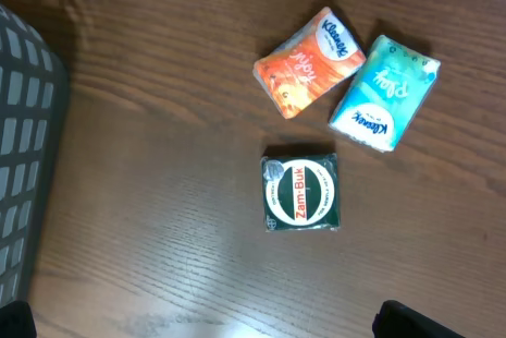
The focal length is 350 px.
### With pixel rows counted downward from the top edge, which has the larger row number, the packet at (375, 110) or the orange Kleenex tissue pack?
the packet

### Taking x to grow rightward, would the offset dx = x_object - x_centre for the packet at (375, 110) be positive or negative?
positive

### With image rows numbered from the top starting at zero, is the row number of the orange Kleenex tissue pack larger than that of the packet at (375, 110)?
no

